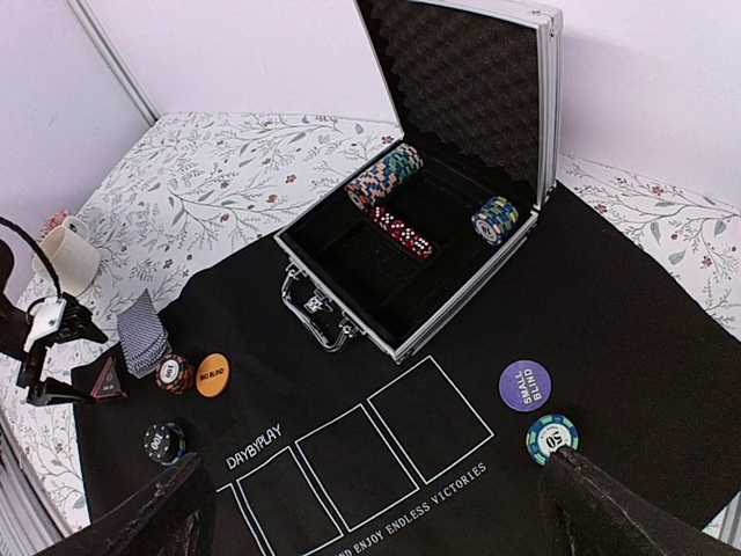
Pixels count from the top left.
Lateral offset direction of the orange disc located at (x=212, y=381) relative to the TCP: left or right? left
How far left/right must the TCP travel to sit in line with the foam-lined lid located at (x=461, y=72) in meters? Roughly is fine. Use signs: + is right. 0.08
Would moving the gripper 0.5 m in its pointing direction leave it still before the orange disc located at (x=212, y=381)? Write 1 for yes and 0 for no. 0
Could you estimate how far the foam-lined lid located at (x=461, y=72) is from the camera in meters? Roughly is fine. 0.31
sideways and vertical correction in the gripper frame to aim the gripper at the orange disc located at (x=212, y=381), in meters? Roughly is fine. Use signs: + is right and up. [-0.17, -0.18]
